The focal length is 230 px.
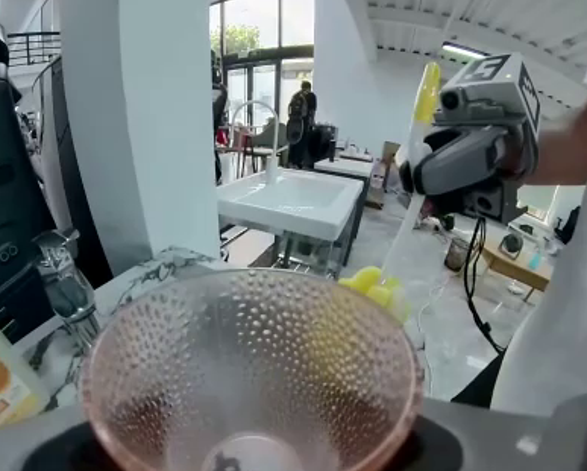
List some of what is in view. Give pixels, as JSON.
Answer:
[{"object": "pink dimpled cup", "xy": [251, 397]}]

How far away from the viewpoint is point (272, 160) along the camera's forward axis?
41.25 inches

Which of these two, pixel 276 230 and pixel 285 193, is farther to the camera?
pixel 285 193

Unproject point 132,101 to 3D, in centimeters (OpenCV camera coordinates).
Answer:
(-22.5, -21.6, 27.7)

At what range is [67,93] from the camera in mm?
308

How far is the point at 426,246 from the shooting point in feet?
8.629

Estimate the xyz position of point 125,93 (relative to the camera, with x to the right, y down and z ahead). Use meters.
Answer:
(-0.228, -0.222, 0.261)

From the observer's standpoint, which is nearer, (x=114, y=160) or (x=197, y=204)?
(x=114, y=160)

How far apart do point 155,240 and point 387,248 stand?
2412mm

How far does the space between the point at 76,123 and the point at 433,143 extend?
59.3 cm

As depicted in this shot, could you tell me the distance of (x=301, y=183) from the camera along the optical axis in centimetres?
113.7

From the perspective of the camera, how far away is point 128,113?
0.903ft

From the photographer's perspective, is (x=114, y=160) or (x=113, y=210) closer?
(x=114, y=160)

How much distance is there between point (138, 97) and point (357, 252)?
85.72 inches

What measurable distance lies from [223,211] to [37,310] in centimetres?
60.4

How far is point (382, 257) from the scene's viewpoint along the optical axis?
2234 mm

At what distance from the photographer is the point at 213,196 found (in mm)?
521

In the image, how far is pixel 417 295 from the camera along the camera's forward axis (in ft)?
5.739
